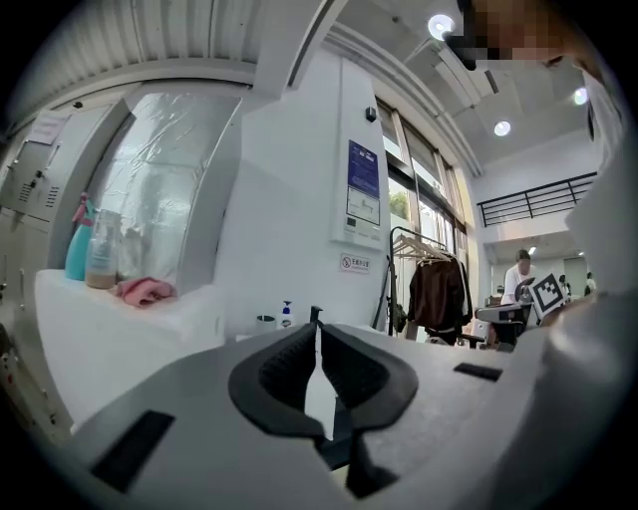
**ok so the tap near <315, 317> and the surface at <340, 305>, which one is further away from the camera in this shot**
surface at <340, 305>

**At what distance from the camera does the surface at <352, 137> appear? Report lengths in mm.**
1076

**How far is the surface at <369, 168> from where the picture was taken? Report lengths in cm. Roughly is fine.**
110

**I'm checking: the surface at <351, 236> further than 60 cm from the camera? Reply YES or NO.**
YES

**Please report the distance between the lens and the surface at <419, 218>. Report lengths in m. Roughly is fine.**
1.84

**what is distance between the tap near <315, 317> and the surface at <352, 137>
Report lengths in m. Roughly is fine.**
1.37

